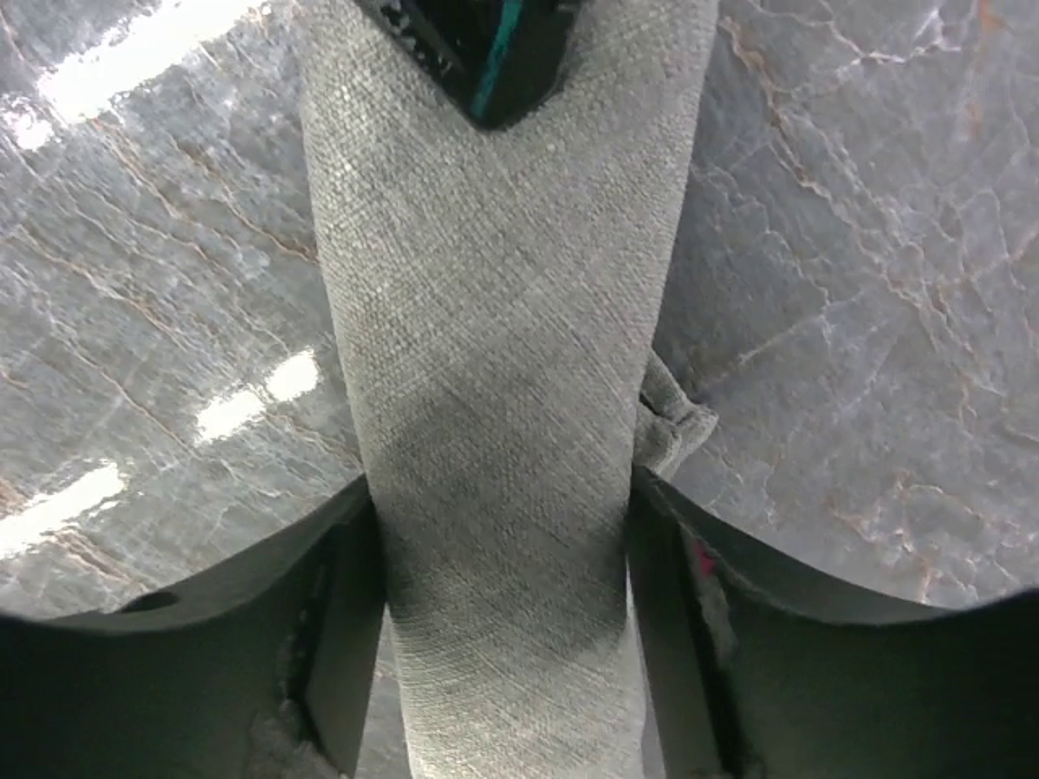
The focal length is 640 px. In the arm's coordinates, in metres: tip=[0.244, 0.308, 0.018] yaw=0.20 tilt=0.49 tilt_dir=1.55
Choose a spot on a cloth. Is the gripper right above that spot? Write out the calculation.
Cloth: pixel (495, 263)
Where the gripper would land: (508, 479)
Gap right in the picture: about -0.006 m
Gap up in the picture: about 0.057 m
Picture right, in the arm's axes = (cos(yaw), sin(yaw)) = (cos(0.20), sin(0.20)) = (0.980, 0.199)
Picture up, in the arm's axes = (-sin(yaw), cos(yaw)) = (-0.199, 0.980)
Move = gap right * picture right + gap up * picture up = -0.006 * (0.980, 0.199) + 0.057 * (-0.199, 0.980) = (-0.017, 0.055) m
Target = tip + move = (0.244, 0.308) + (-0.017, 0.055) = (0.227, 0.363) m
Distance to move = sqrt((-0.017)^2 + 0.055^2) = 0.058 m
Lined up (within 0.02 m)? 0.058 >= 0.02, so no
